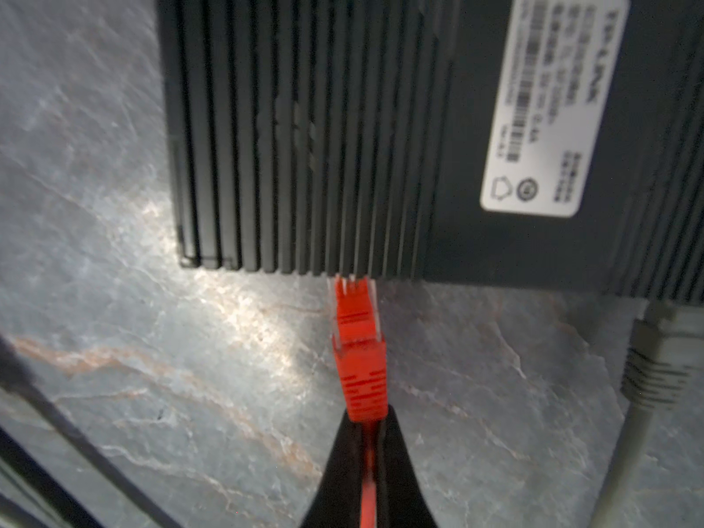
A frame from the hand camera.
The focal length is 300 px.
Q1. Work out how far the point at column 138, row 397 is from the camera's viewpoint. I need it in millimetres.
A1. about 107 millimetres

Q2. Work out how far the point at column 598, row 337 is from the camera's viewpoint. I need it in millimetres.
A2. about 93 millimetres

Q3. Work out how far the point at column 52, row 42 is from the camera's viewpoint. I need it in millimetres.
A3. about 76 millimetres

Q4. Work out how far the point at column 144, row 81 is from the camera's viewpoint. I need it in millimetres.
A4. about 77 millimetres

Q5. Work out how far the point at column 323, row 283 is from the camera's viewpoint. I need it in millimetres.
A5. about 92 millimetres

